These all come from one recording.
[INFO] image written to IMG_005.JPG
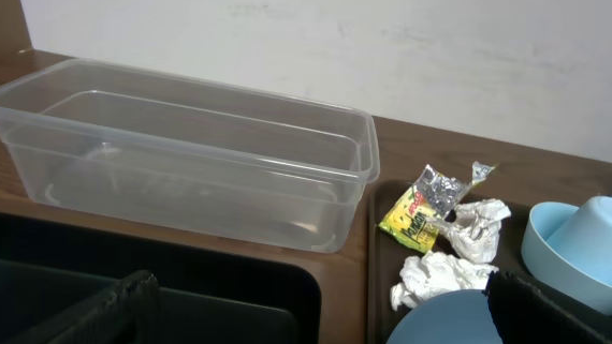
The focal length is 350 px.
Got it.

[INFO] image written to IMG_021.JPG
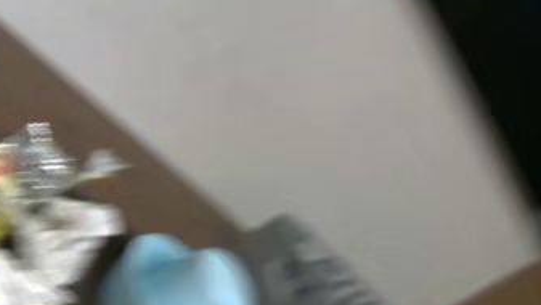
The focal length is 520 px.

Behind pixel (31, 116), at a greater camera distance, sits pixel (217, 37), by 154 mm.
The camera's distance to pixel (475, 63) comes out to 765 mm.
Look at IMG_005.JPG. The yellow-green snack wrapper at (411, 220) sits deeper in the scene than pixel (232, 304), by 110 mm.
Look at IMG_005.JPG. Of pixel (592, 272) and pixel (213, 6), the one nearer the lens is pixel (592, 272).
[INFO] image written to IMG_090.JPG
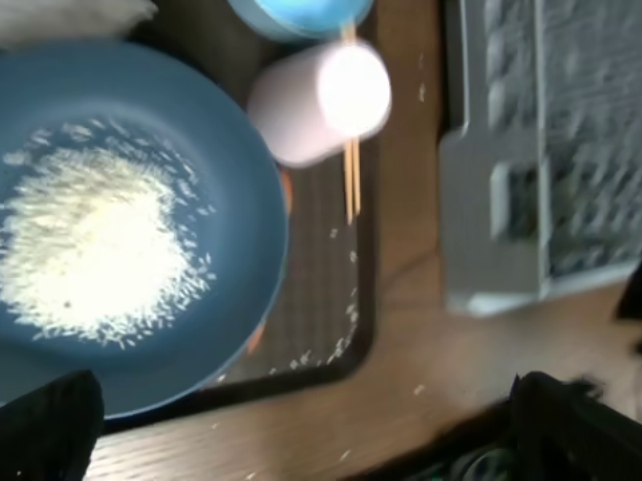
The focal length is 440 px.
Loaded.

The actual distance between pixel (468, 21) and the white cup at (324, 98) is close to 210 mm.
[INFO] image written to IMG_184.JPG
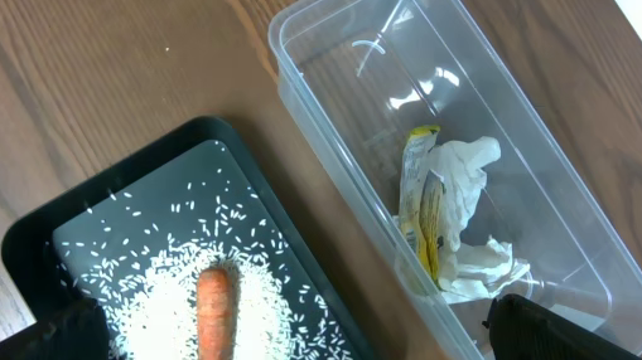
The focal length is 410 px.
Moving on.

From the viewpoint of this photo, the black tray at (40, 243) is 305 mm away.
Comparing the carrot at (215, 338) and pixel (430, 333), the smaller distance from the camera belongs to the carrot at (215, 338).
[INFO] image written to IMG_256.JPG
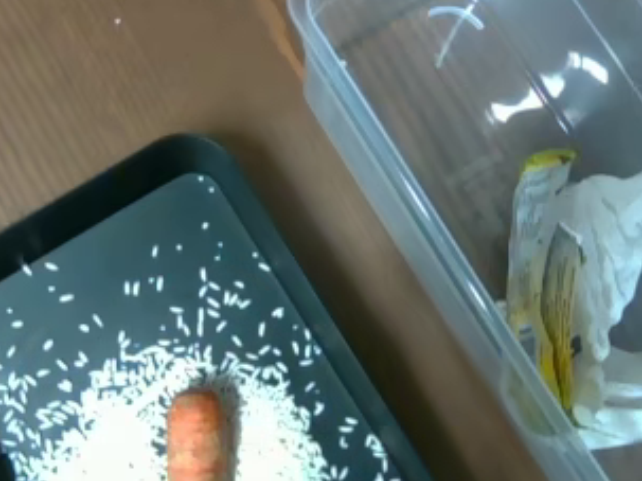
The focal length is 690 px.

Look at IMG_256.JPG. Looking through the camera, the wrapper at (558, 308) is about 291 mm away.
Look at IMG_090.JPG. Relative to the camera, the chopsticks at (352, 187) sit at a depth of 362 mm.
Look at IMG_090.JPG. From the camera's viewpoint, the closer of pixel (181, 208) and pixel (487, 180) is pixel (181, 208).
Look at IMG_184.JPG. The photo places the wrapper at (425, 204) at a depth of 306 mm.
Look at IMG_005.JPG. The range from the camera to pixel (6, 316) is 238 mm.
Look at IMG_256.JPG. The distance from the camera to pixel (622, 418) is 307 mm.
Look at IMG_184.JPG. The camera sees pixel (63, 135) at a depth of 323 mm.
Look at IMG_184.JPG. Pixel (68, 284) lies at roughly 311 mm from the camera.
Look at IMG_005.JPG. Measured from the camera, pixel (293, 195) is 286 mm away.
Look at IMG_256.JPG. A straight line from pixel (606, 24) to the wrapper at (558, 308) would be 129 mm long.
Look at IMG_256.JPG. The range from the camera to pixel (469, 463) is 350 mm.
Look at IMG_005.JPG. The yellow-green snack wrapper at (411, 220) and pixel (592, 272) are 163 mm apart.
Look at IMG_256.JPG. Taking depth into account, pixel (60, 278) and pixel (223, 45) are 145 mm apart.
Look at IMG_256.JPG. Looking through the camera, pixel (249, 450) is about 337 mm away.
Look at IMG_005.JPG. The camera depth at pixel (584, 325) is 59 mm.
